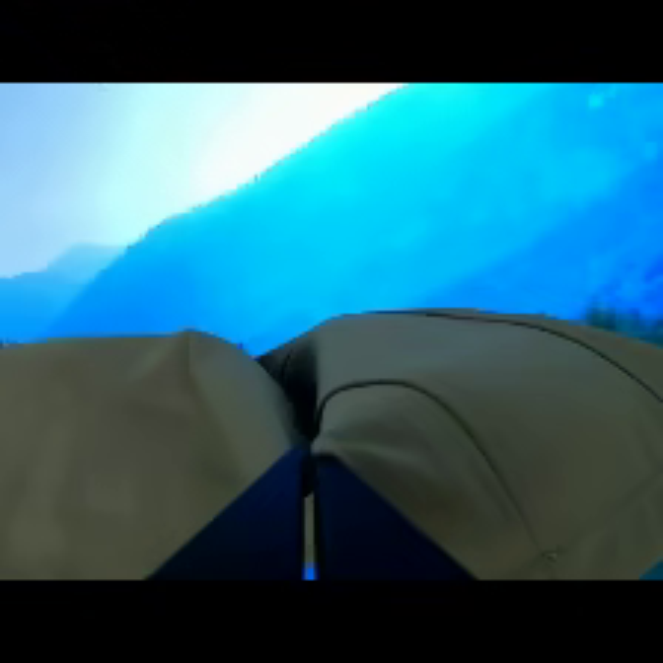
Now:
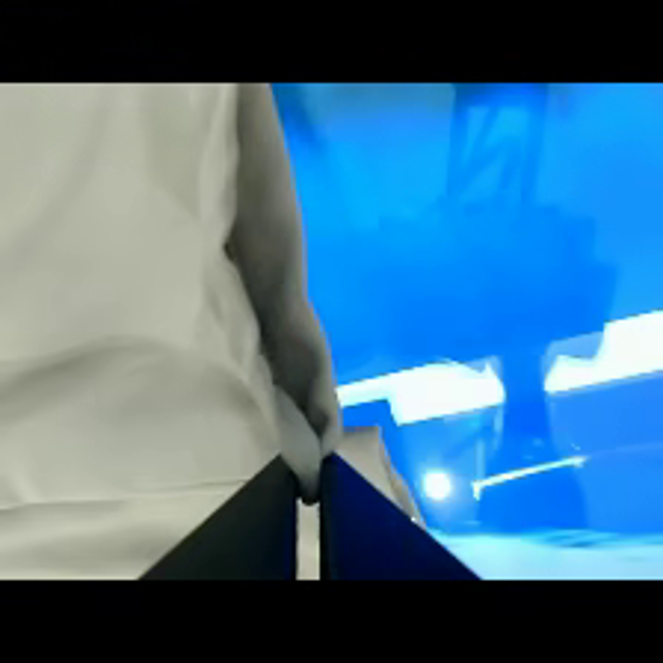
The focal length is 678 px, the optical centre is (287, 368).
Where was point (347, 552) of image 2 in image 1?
on the gripper
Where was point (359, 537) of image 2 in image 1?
on the gripper
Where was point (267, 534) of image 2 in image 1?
on the gripper
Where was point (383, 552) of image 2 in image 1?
on the gripper
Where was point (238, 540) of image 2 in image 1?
on the gripper
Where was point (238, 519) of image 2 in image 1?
on the gripper
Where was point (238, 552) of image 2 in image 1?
on the gripper
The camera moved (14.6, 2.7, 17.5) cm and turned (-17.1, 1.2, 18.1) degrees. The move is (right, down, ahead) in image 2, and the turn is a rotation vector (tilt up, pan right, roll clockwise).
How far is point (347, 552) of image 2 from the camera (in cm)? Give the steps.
Same point in image 1: it moves with the camera, so can't triangulate
Depth ≈ 11.3 cm
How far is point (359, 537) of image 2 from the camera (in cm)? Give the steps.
Same point in image 1: it moves with the camera, so can't triangulate
Depth ≈ 11.7 cm
